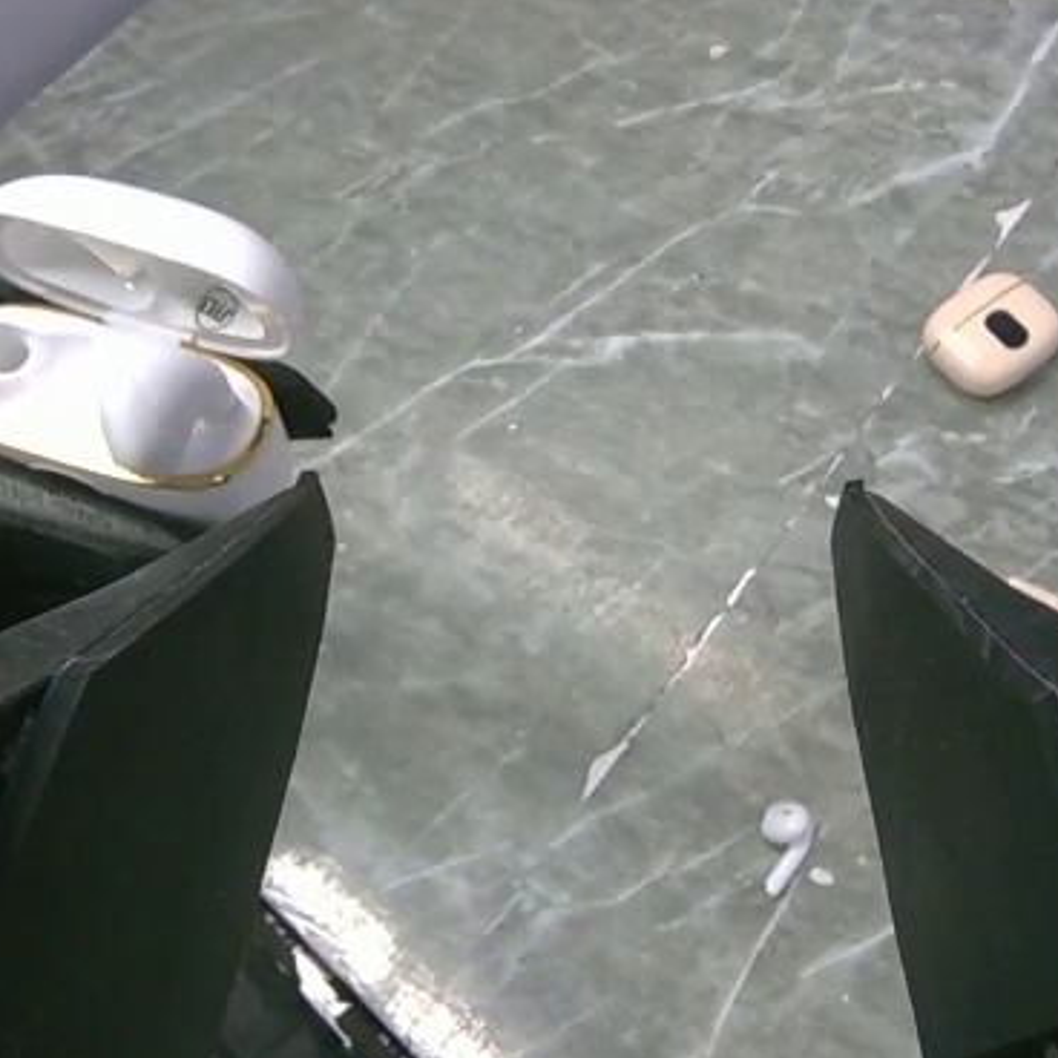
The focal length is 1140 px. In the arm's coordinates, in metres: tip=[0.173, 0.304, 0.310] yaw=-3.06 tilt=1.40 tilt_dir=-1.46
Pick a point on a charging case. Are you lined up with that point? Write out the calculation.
Charging case: pixel (145, 274)
Going straight down, the gripper lands at: (757, 839)
Error right in the image ≈ -0.062 m
Error up in the image ≈ 0.036 m
Image right, in the arm's axes = (cos(yaw), sin(yaw)) = (cos(-3.06), sin(-3.06)) = (-0.997, -0.082)
Image up, in the arm's axes = (-sin(yaw), cos(yaw)) = (0.082, -0.997)
Move = error right × image right + error up × image up = -0.062 × (-0.997, -0.082) + 0.036 × (0.082, -0.997) = (0.065, -0.031) m
Goal = tip + move = (0.173, 0.304) + (0.065, -0.031) = (0.238, 0.273) m
Length of the move = √(0.065² + (-0.031)²) = 0.072 m
Lined up (within 0.02 m)? 0.072 ≥ 0.02, so no
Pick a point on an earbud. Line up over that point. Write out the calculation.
Earbud: pixel (176, 424)
Going straight down, the gripper lands at: (757, 839)
Error right in the image ≈ -0.056 m
Error up in the image ≈ 0.014 m
Image right, in the arm's axes = (cos(yaw), sin(yaw)) = (cos(-3.06), sin(-3.06)) = (-0.997, -0.082)
Image up, in the arm's axes = (-sin(yaw), cos(yaw)) = (0.082, -0.997)
Move = error right × image right + error up × image up = -0.056 × (-0.997, -0.082) + 0.014 × (0.082, -0.997) = (0.057, -0.009) m
Goal = tip + move = (0.173, 0.304) + (0.057, -0.009) = (0.230, 0.295) m
Length of the move = √(0.057² + (-0.009)²) = 0.058 m
Already lined up (within 0.02 m)? 0.058 ≥ 0.02, so no
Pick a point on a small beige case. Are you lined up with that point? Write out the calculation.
Small beige case: pixel (993, 332)
Going straight down, the gripper lands at: (757, 839)
Error right in the image ≈ 0.108 m
Error up in the image ≈ 0.189 m
Image right, in the arm's axes = (cos(yaw), sin(yaw)) = (cos(-3.06), sin(-3.06)) = (-0.997, -0.082)
Image up, in the arm's axes = (-sin(yaw), cos(yaw)) = (0.082, -0.997)
Move = error right × image right + error up × image up = 0.108 × (-0.997, -0.082) + 0.189 × (0.082, -0.997) = (-0.092, -0.197) m
Goal = tip + move = (0.173, 0.304) + (-0.092, -0.197) = (0.081, 0.107) m
Length of the move = √((-0.092)² + (-0.197)²) = 0.217 m
Lined up (within 0.02 m)? 0.217 ≥ 0.02, so no
